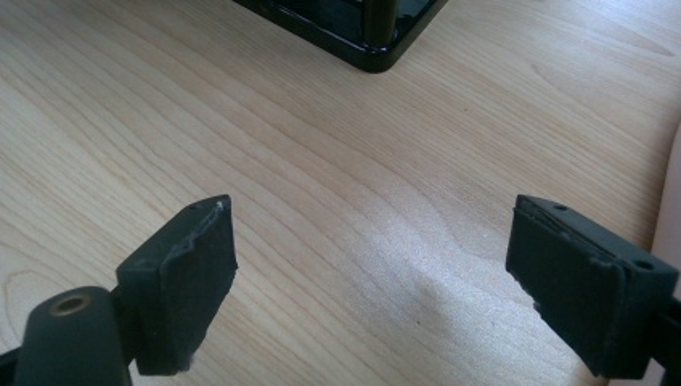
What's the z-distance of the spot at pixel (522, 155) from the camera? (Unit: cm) It's roughly 16.3 cm from the lens.
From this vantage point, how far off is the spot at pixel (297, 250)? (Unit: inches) The camera is 5.8 in from the spot at pixel (297, 250).
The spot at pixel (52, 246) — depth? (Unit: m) 0.150 m or so.
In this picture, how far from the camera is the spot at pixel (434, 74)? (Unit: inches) Maybe 7.2 in.
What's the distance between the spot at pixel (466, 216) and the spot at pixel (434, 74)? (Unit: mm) Straight line: 78 mm.
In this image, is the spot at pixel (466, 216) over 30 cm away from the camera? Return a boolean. False
